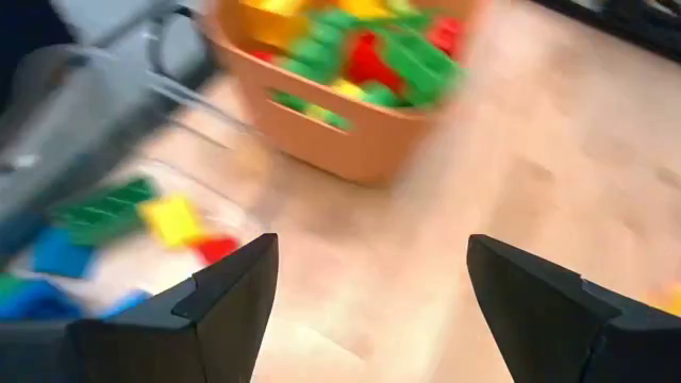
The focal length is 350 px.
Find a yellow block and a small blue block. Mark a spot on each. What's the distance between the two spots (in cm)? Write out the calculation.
Yellow block: at (168, 214), depth ≈ 24.9 cm
Small blue block: at (62, 259), depth ≈ 23.2 cm
Difference across the image ≈ 7.1 cm
Depth difference = 24.9 − 23.2 = 1.7 cm
Distance = √(difference across the image² + depth difference²) = √(7.1² + 1.7²) = 7.3 cm
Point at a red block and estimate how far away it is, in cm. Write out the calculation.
Pixel: (216, 248)
Opposite edges: (201, 255), (234, 238)
Size in pixels = √((234 − 201)² + (255 − 238)²) = 37 px
Actual size ≈ 2.7 cm
Depth = focal length × actual size / size in pixels = 350 × 2.7 / 37 = 25.5 cm
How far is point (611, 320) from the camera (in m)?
0.059
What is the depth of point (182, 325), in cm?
5.6
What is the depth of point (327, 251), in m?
0.277
